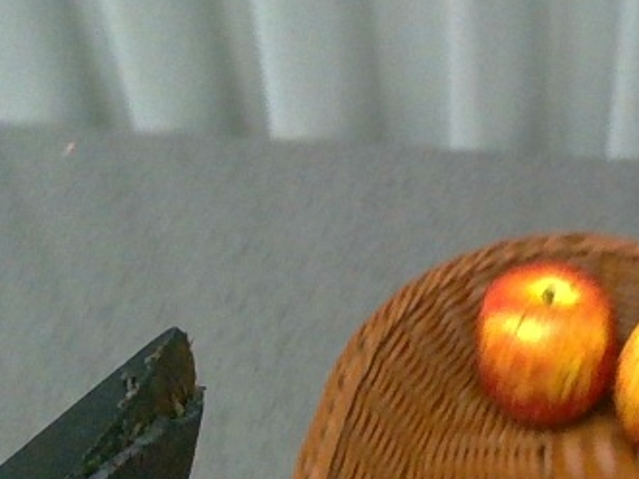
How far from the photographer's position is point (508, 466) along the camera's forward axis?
0.359m

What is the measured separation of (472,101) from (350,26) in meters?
0.120

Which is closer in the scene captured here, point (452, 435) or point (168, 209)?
point (452, 435)

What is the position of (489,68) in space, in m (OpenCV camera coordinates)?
(0.136, -0.137, 0.598)

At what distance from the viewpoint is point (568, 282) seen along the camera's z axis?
35.4 centimetres

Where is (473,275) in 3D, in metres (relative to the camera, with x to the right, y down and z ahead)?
(0.081, 0.019, 0.397)

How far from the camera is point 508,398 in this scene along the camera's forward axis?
1.151ft

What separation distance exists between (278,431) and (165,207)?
25.7cm

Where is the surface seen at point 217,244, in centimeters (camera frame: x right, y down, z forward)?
(-7.1, 0.2, 56.7)

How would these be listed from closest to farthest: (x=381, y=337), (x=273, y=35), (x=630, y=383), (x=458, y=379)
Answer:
1. (x=630, y=383)
2. (x=381, y=337)
3. (x=458, y=379)
4. (x=273, y=35)

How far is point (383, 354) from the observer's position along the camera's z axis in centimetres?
36.9

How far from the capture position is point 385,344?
1.223 feet

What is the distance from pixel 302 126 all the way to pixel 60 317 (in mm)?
260

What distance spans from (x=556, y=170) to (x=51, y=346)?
37.7 centimetres

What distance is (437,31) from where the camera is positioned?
0.600 metres

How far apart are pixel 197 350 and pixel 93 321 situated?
0.081m

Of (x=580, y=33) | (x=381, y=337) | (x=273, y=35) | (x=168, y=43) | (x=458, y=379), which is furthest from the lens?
(x=168, y=43)

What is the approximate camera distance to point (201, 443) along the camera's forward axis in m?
0.422

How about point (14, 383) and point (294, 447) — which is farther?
point (14, 383)

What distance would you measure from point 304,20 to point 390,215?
0.182m

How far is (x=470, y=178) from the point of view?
0.595m

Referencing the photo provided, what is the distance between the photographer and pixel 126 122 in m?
0.764

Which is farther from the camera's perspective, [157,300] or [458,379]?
[157,300]
